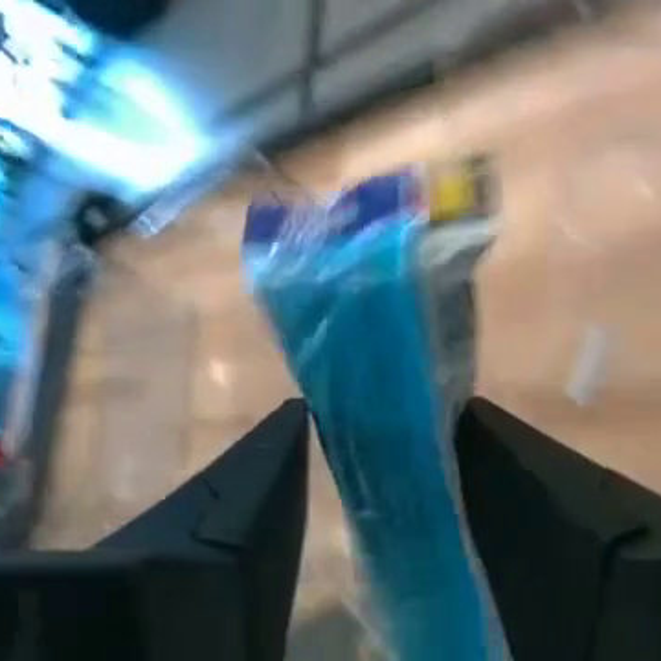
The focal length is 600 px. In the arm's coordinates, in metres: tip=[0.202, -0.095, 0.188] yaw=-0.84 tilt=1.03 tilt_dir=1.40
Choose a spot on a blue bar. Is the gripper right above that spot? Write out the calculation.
Blue bar: pixel (369, 395)
Going straight down, the gripper lands at: (396, 432)
Error right in the picture ≈ 0.008 m (measured parallel to the ground, though from here the point appears left of the landing spot)
Error up in the picture ≈ 0.002 m
Picture right, in the arm's axes = (cos(yaw), sin(yaw)) = (cos(-0.84), sin(-0.84)) = (0.667, -0.745)
Picture up, in the arm's axes = (-sin(yaw), cos(yaw)) = (0.745, 0.667)
Move = error right × picture right + error up × picture up = 0.008 × (0.667, -0.745) + 0.002 × (0.745, 0.667) = (0.007, -0.005) m
Target = tip + move = (0.202, -0.095) + (0.007, -0.005) = (0.209, -0.100) m
Distance to move = √(0.007² + (-0.005)²) = 0.009 m
Lined up (within 0.02 m)? 0.009 < 0.02, so yes
